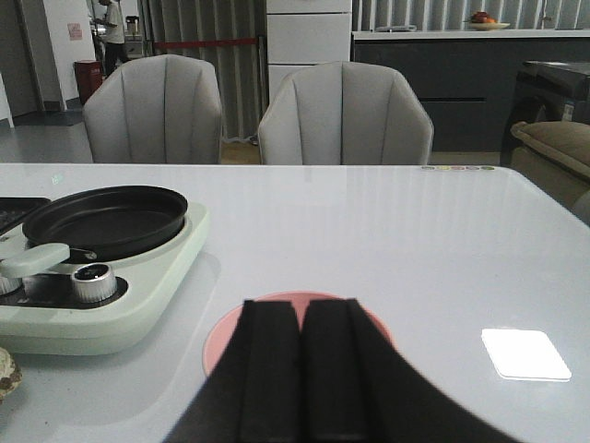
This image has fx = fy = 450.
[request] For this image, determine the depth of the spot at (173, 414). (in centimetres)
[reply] 33.9 cm
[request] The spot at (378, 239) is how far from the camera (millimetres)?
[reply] 607 mm
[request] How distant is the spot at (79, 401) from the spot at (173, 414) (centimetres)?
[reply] 7.7 cm
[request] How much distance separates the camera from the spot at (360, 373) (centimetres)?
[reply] 8.6 cm
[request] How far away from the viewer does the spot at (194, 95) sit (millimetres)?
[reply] 1552 mm
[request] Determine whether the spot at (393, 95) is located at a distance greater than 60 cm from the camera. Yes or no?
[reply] Yes
